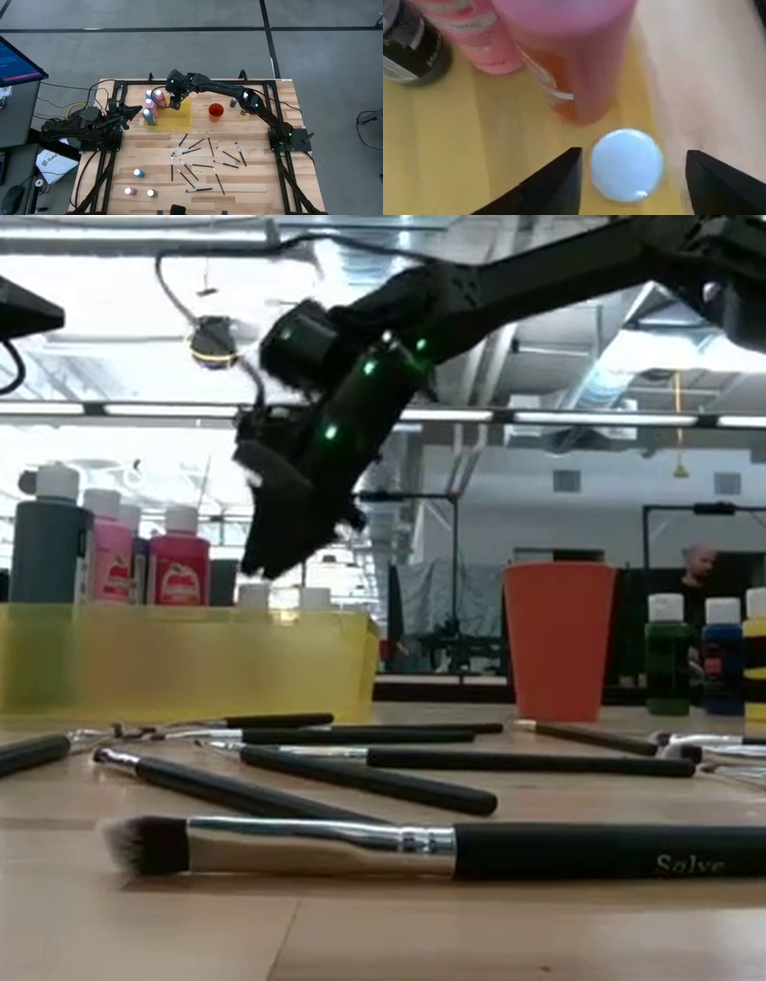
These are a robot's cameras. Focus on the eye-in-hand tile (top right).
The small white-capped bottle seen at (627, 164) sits 6 mm from the gripper's fingertips.
